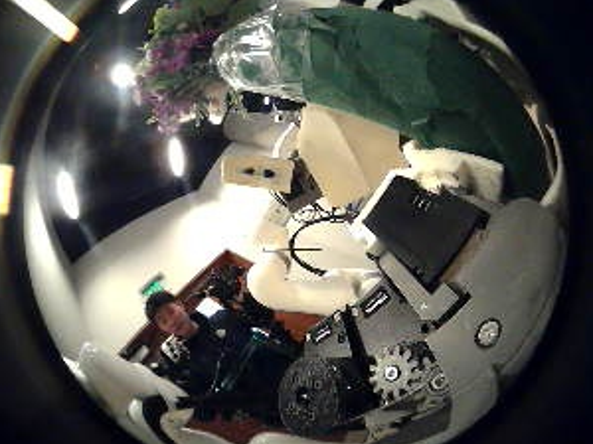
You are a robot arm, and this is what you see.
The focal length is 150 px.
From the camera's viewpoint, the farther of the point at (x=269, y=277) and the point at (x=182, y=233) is the point at (x=182, y=233).
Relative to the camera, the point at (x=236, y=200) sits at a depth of 239 cm.
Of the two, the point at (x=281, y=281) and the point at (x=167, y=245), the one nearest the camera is the point at (x=281, y=281).
